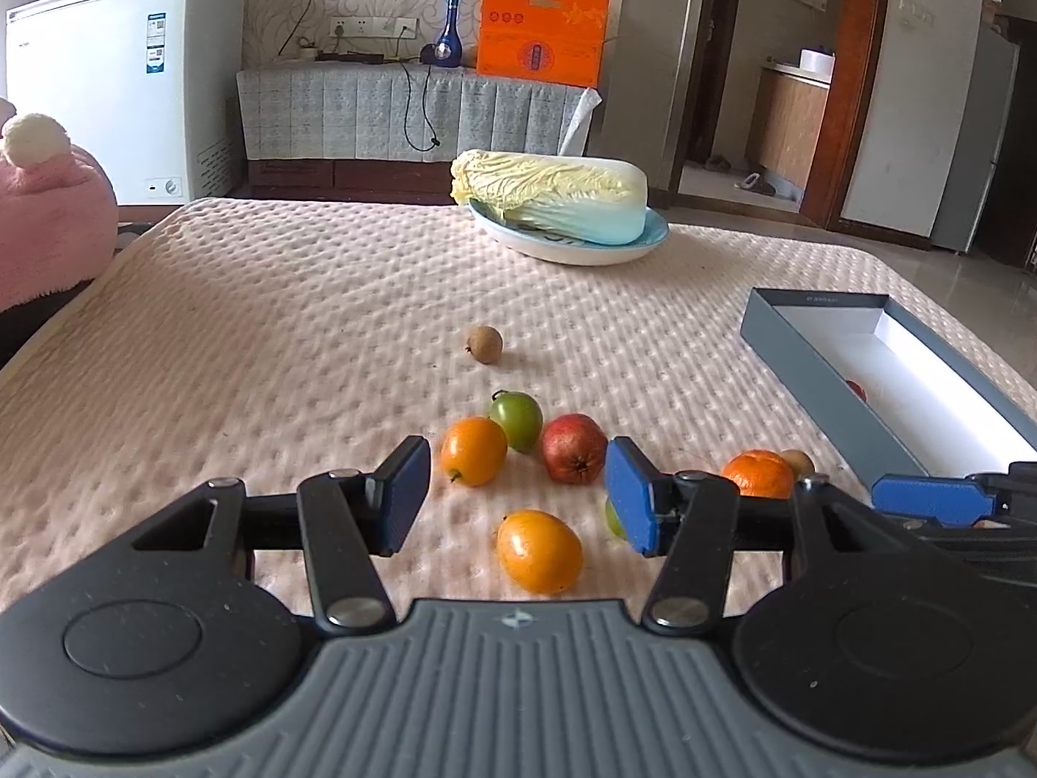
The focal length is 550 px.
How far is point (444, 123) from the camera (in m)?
1.71
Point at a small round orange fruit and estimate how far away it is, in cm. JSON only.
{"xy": [539, 551], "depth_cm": 20.0}
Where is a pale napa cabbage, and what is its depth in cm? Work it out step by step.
Location: (592, 200)
Edge pixels: (452, 187), (645, 205)
Apparent span = sqrt((645 - 452)**2 + (205 - 187)**2) = 194 px
Physical span ~ 19.1 cm
Distance = focal length * physical span / apparent span = 550 * 19.1 / 194 = 54.1 cm
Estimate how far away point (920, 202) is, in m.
2.49
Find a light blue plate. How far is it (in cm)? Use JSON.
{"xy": [547, 246], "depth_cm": 46.9}
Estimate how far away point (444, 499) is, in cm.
24.9
